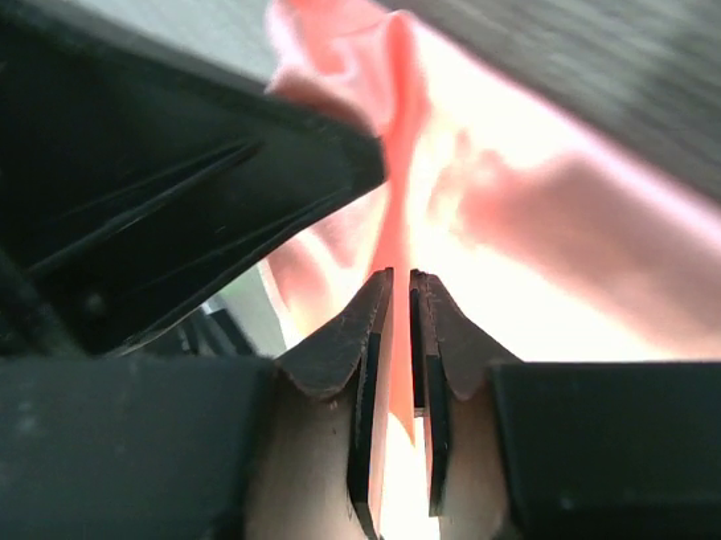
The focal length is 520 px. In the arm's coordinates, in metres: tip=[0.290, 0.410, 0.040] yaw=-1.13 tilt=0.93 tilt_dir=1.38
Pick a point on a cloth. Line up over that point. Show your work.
Cloth: at (566, 248)
Going straight down, the gripper lands at: (453, 262)
Offset right in the picture ≈ 0.037 m
Offset up in the picture ≈ 0.017 m
Picture right, in the arm's axes = (cos(yaw), sin(yaw)) = (cos(-1.13), sin(-1.13)) = (0.427, -0.904)
Picture up, in the arm's axes = (-sin(yaw), cos(yaw)) = (0.904, 0.427)
Move = offset right * picture right + offset up * picture up = 0.037 * (0.427, -0.904) + 0.017 * (0.904, 0.427) = (0.031, -0.026) m
New position = tip + move = (0.290, 0.410) + (0.031, -0.026) = (0.321, 0.384) m
Length of the move = sqrt(0.031^2 + (-0.026)^2) = 0.040 m
Lined up to begin with (within 0.02 m)? 0.040 >= 0.02, so no
